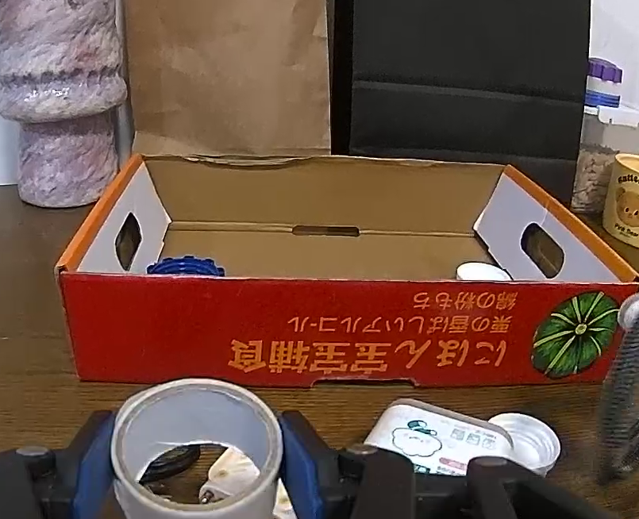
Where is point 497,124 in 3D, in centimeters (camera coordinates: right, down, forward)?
(18.4, -13.5, 57.4)

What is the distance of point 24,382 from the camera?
30.6 cm

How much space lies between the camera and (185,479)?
25.4 centimetres

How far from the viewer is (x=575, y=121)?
580mm

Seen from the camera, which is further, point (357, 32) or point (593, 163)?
point (593, 163)

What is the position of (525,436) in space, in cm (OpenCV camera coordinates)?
(10.7, 8.6, 27.7)

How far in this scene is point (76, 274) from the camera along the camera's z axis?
0.281 metres

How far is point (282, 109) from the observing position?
58.1 cm

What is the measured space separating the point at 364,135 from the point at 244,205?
14.0cm

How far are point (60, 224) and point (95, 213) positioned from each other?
0.198 metres

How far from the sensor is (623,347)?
0.223 m

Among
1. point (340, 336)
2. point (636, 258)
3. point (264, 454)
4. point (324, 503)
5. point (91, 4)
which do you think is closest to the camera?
point (324, 503)

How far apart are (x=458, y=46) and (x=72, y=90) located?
1.215ft

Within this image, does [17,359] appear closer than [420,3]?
Yes

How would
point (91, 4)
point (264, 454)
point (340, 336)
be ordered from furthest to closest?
point (91, 4) > point (340, 336) > point (264, 454)

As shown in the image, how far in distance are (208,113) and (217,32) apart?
85mm

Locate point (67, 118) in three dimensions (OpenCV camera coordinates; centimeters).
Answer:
(-23.5, -13.7, 51.6)

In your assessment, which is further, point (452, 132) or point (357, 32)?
point (452, 132)

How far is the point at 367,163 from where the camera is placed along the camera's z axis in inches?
19.98

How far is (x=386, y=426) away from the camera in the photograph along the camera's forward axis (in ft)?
0.793

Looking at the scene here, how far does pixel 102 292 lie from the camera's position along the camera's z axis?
0.285 metres

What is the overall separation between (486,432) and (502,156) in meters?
0.407

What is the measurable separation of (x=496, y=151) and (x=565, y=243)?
204 millimetres
